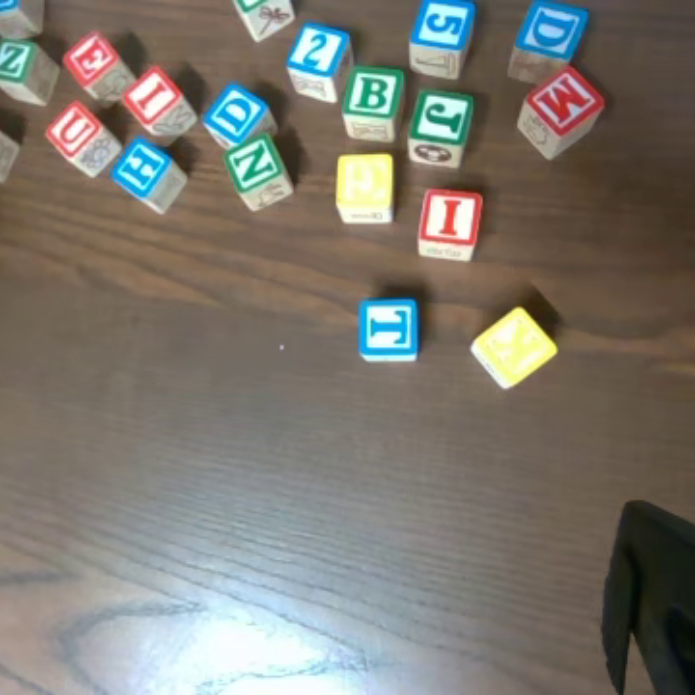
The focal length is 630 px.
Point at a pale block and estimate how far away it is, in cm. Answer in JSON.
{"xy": [441, 37], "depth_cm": 34.7}
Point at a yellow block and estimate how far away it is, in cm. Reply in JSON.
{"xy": [514, 348], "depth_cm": 31.9}
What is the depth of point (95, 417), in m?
0.399
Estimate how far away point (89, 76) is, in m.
0.399
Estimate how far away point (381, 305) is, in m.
0.336
